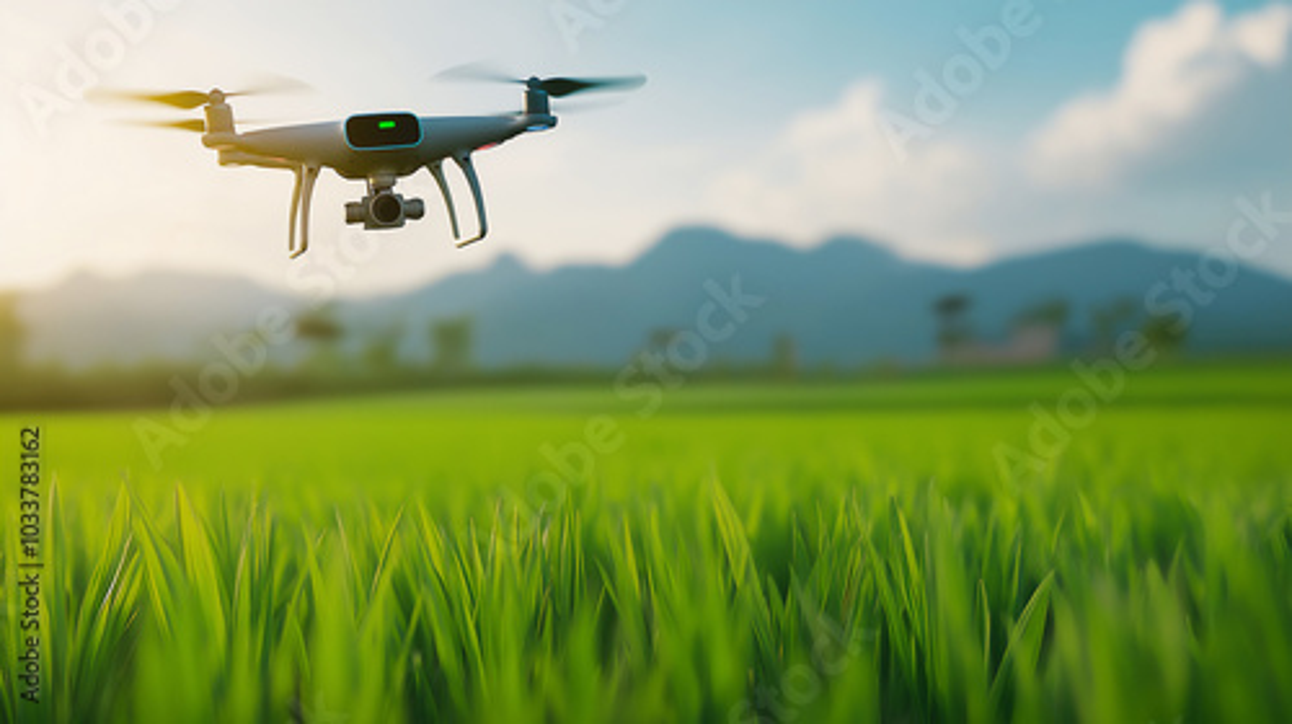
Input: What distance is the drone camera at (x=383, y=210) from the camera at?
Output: ~901 millimetres
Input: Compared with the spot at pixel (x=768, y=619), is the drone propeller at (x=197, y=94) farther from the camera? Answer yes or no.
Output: yes
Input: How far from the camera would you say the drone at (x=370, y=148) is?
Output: ~884 millimetres
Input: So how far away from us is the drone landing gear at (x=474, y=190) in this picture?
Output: ~953 millimetres
